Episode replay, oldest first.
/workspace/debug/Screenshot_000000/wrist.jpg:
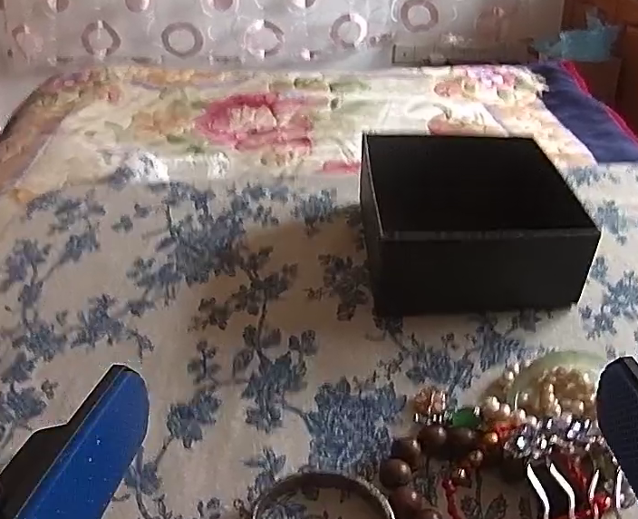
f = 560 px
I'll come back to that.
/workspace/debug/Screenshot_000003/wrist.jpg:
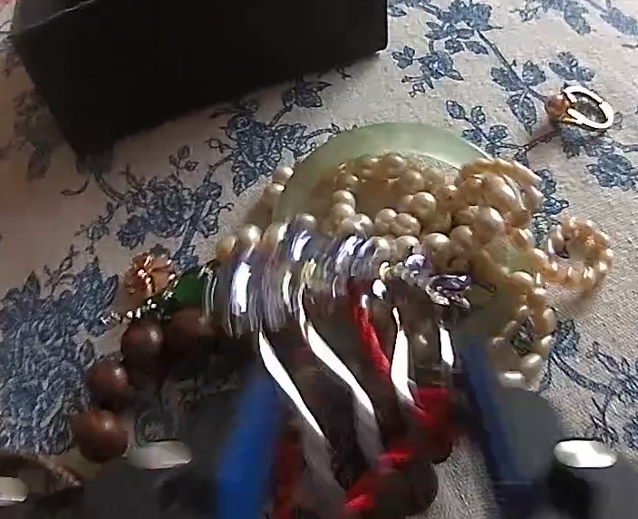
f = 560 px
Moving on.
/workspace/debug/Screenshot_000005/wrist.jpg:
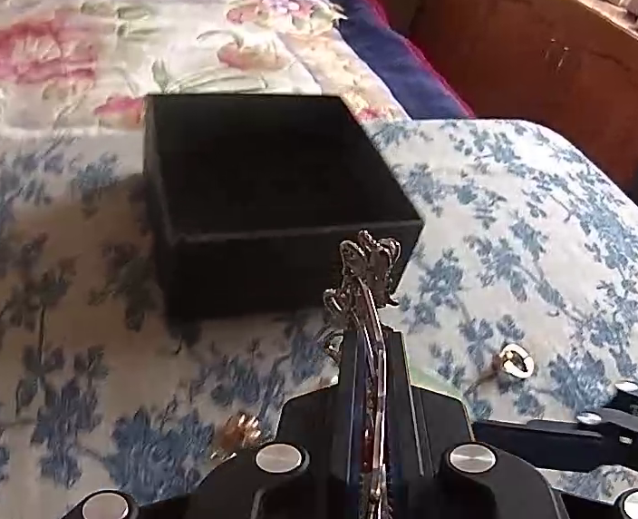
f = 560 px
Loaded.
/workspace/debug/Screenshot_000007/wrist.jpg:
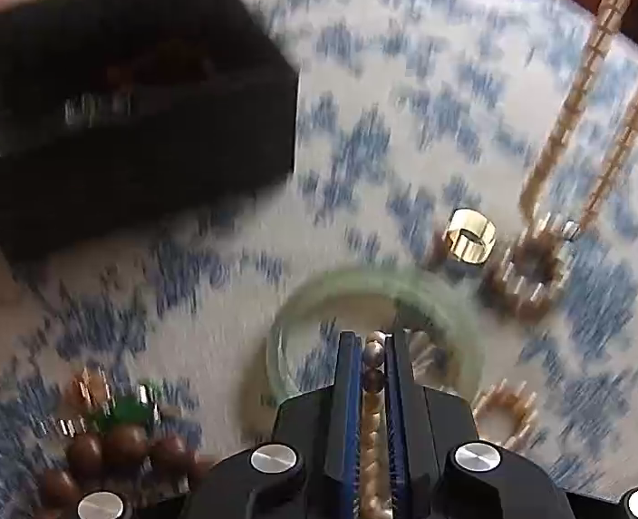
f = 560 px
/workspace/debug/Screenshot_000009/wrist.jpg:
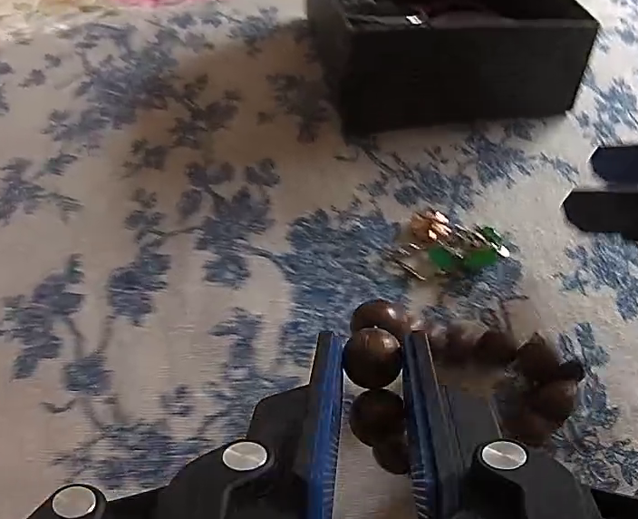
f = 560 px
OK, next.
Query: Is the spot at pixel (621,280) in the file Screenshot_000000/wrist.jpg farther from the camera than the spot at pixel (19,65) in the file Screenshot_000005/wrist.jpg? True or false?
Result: false
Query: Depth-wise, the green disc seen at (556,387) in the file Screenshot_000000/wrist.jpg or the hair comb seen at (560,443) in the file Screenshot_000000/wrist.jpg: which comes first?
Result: the hair comb
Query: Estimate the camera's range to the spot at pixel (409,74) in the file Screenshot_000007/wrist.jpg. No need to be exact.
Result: 30 centimetres
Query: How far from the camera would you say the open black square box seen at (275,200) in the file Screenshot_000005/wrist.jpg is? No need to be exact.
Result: 35 centimetres
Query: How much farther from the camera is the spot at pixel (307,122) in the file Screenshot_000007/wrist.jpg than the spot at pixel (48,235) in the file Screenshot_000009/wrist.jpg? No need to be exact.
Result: 4 centimetres
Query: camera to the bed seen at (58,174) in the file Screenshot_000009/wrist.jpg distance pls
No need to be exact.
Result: 25 centimetres
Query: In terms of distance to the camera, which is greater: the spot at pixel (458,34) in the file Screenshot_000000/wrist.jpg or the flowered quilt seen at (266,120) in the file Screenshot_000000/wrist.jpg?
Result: the spot at pixel (458,34) in the file Screenshot_000000/wrist.jpg
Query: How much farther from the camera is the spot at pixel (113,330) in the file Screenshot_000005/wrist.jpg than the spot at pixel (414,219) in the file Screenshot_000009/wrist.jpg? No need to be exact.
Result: 4 centimetres
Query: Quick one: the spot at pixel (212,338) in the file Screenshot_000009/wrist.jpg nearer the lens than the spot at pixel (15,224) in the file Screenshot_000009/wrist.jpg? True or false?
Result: true
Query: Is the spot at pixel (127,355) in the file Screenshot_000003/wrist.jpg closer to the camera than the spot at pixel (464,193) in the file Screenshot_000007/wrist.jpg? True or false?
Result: true
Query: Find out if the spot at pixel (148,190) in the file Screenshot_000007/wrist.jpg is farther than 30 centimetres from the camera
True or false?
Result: false
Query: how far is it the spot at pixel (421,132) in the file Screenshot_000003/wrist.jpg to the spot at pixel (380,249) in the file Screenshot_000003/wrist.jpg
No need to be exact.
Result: 6 centimetres
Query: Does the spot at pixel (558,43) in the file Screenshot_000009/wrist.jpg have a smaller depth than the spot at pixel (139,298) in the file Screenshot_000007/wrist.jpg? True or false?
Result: false
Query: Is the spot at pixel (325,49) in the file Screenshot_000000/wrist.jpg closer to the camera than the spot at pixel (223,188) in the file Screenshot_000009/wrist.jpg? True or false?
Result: false
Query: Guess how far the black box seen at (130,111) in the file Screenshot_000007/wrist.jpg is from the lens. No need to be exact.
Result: 18 centimetres
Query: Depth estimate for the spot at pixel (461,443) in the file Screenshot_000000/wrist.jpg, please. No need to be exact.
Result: 24 centimetres
